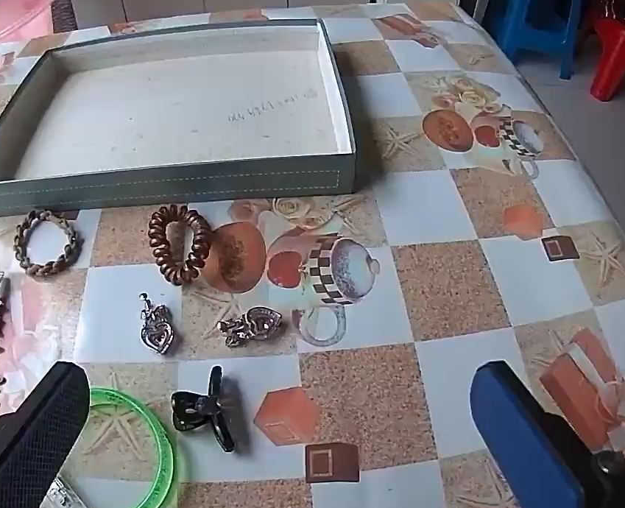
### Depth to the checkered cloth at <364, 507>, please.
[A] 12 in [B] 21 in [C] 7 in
C

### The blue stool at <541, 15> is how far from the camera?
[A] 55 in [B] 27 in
A

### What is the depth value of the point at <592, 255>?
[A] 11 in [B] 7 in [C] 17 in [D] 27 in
A

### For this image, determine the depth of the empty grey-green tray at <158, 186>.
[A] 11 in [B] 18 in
A

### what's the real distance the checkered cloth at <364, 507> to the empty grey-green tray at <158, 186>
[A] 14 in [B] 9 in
B

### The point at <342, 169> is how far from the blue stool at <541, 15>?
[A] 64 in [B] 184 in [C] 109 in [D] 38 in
A

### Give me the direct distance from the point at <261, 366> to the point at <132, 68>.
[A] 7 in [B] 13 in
B

